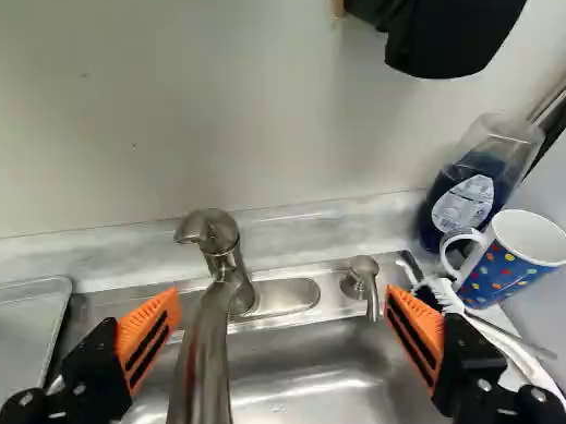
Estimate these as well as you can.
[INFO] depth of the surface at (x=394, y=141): 36.7 cm.
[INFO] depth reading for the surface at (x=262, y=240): 42.9 cm.
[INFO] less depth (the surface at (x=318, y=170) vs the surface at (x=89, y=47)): The surface at (x=89, y=47).
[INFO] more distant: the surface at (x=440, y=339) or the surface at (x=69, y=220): The surface at (x=69, y=220).
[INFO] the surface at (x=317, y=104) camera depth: 31.3 cm.
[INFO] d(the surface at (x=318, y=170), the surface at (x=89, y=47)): 28.1 cm.
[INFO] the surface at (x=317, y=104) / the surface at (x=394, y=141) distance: 12.8 cm.
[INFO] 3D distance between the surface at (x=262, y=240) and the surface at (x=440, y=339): 32.8 cm.
